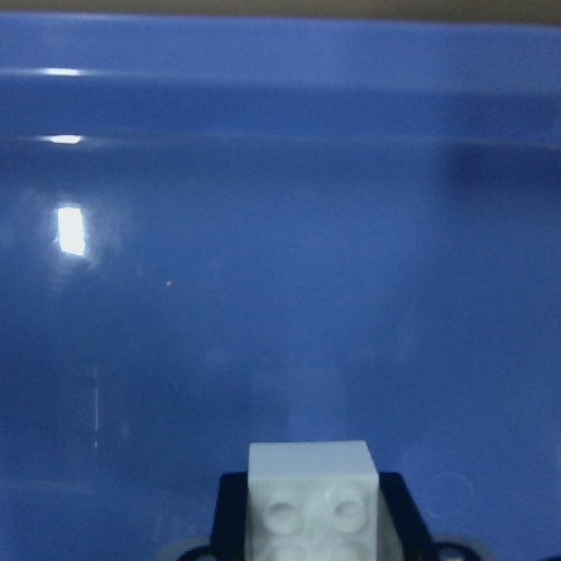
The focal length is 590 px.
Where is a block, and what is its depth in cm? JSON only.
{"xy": [310, 540], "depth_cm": 13.9}
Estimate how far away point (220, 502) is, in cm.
14.0
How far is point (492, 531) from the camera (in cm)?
19.2
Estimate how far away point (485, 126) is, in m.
0.155
